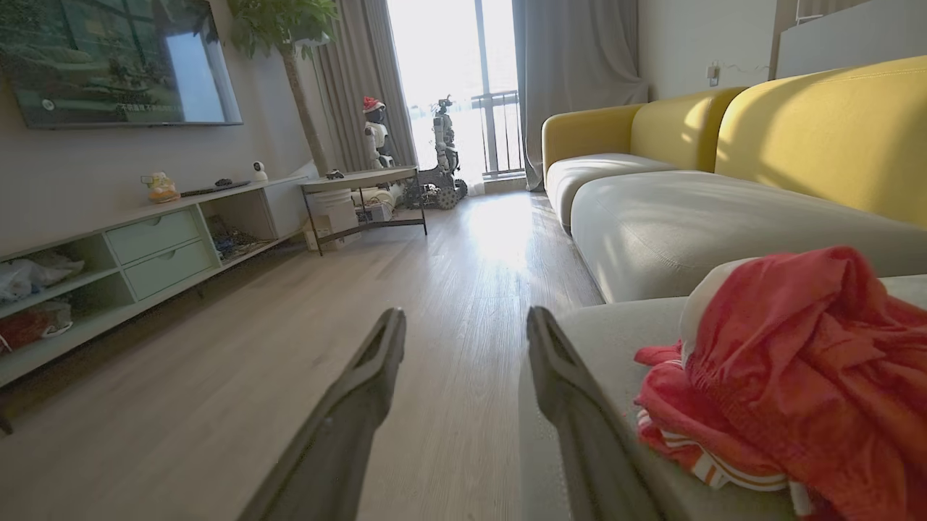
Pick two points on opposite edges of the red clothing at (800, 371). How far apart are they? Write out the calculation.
True span ≈ 12.6 cm
Endpoints: (800, 254), (800, 482)
Span in the image = 482 - 254 = 228 px
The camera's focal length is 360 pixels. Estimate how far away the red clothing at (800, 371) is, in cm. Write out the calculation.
Distance = focal length · true span / span in the image = 360 · 12.6 / 228 = 19.9 cm
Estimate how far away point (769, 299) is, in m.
0.213
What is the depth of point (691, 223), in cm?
81.6
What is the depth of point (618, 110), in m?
2.538
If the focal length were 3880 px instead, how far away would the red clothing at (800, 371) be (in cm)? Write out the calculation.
Distance = focal length · true span / span in the image = 3880 · 12.6 / 228 = 214.4 cm
